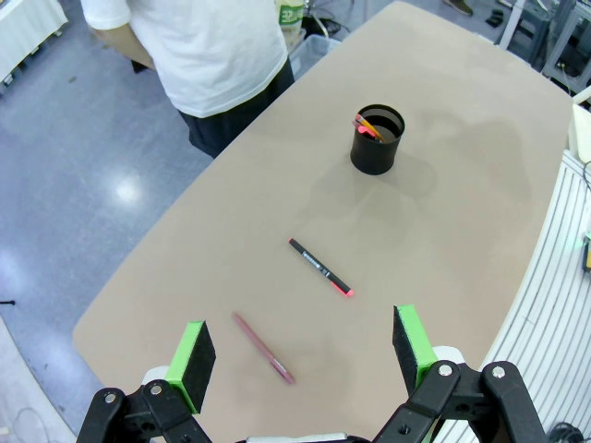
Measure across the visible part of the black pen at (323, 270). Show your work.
True size ≈ 13.6 cm
Opposite edges: (289, 241), (352, 296)
Size in the image = sqrt((352 - 289)^2 + (296 - 241)^2) = 84 px
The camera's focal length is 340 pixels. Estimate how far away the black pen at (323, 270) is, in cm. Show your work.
Distance = focal length * true size / size in the image = 340 * 13.6 / 84 = 55.0 cm
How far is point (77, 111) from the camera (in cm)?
202.7
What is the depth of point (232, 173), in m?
0.614
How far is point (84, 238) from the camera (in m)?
1.632
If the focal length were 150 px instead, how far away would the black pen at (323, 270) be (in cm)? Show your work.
Distance = focal length * true size / size in the image = 150 * 13.6 / 84 = 24.3 cm
